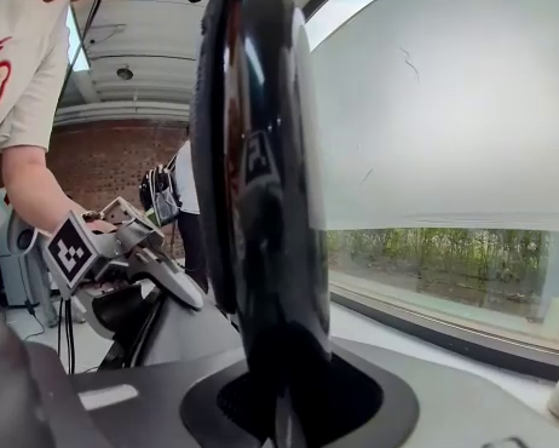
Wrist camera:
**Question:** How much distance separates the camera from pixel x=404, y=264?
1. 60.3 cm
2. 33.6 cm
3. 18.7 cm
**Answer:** 1. 60.3 cm

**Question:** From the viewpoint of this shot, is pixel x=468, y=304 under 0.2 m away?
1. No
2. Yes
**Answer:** 1. No

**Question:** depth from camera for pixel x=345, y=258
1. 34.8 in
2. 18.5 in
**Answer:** 1. 34.8 in

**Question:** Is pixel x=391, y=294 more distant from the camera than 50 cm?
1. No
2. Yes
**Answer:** 2. Yes

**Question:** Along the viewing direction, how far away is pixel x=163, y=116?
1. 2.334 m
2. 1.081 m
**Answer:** 1. 2.334 m

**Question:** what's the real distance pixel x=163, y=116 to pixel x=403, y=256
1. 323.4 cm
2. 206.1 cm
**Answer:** 1. 323.4 cm

